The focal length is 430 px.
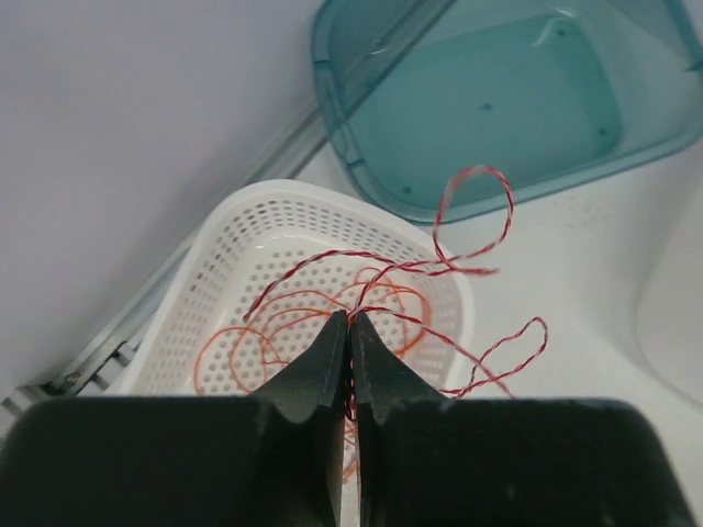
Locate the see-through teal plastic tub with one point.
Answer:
(363, 166)

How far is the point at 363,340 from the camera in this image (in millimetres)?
109

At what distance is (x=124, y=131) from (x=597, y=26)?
0.527m

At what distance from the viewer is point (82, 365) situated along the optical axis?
0.454m

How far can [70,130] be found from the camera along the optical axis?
0.276m

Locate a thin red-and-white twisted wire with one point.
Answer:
(395, 267)

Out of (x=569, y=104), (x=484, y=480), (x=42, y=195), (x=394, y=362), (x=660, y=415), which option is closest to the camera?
(x=484, y=480)

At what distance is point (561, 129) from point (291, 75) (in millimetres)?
309

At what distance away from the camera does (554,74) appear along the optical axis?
0.485 metres

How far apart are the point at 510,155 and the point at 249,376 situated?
14.44 inches

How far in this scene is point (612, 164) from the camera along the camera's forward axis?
15.09 inches

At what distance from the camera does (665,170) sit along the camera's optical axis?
0.468 meters

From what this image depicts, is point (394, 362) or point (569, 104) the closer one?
point (394, 362)

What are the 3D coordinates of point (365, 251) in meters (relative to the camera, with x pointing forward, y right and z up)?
(0.433, 0.025, 0.024)

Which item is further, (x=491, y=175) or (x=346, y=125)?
(x=491, y=175)

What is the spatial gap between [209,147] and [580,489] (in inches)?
17.08

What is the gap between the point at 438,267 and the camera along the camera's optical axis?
372 millimetres

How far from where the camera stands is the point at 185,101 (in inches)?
13.54

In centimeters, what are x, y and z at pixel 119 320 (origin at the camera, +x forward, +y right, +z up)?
(46.6, -23.9, -4.8)
